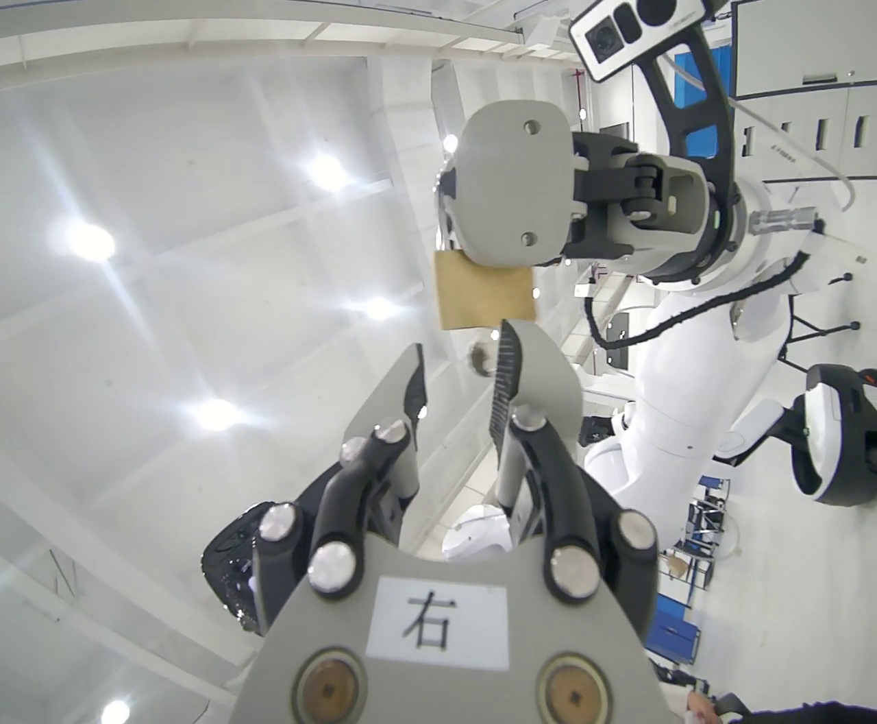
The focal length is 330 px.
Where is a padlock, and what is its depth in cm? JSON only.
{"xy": [484, 298], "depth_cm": 13.4}
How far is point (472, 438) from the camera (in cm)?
491.4
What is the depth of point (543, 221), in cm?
12.1
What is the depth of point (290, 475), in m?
3.13
